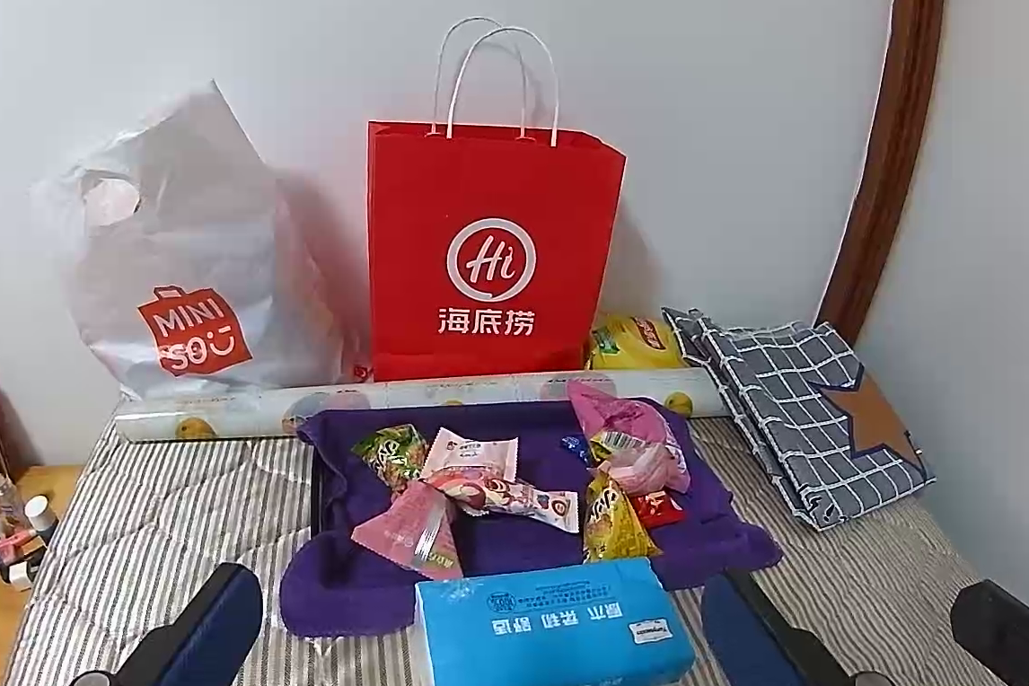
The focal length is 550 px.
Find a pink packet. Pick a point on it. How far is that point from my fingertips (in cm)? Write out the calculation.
Where the fingertips would meet: at (480, 558), depth: about 13.1 cm
Pink packet: at (408, 534), depth: about 36.3 cm
Ahead = object depth - fingertip depth = 36.3 - 13.1 = 23.2 cm
Right of the fingertips: about -4.8 cm
Down from the fingertips: about 4.6 cm
Total distance = sqrt(ahead^2 + right^2 + down^2) = sqrt(23.2^2 + (-4.8)^2 + 4.6^2) = 24.1 cm
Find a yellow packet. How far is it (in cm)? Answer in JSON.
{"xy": [613, 526], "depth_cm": 38.7}
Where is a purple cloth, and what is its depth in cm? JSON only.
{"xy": [338, 586], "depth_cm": 35.1}
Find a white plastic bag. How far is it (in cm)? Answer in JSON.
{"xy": [189, 270], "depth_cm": 40.1}
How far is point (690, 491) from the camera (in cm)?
45.8
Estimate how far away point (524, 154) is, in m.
0.444
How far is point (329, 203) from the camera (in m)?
0.538
